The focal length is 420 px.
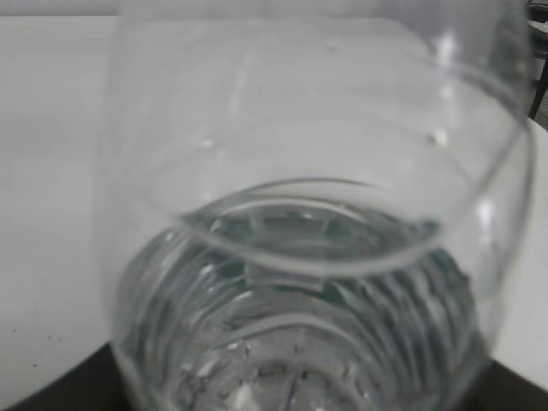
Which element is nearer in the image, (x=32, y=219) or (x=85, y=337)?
(x=85, y=337)

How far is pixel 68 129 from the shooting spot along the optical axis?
12.37 inches

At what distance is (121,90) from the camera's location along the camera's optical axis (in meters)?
0.386

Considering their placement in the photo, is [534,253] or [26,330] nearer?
[26,330]

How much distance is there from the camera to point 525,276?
20.1 centimetres

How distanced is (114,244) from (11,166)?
109 mm

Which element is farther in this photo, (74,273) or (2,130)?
(2,130)

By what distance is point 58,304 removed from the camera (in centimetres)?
18.3

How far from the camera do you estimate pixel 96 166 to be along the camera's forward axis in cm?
27.9

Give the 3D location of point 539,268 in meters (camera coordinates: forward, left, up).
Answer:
(0.205, -0.128, -0.037)

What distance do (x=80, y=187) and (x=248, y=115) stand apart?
6.19 inches

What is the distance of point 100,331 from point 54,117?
218mm

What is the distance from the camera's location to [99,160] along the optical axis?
0.290 meters

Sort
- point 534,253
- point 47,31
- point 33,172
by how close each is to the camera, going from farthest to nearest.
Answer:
point 47,31, point 33,172, point 534,253

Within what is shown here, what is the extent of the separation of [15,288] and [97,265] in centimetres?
3.4

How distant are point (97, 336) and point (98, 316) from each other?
0.010 metres

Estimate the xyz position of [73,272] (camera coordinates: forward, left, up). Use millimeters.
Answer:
(198, 94, -38)

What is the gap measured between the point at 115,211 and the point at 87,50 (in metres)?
0.295

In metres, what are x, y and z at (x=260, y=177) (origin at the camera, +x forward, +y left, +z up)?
(0.293, 0.009, 0.010)

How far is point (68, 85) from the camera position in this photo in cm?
38.2

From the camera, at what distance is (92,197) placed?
0.819 feet

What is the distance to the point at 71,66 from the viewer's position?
423 millimetres

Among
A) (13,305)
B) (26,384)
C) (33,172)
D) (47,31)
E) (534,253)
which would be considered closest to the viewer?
(26,384)
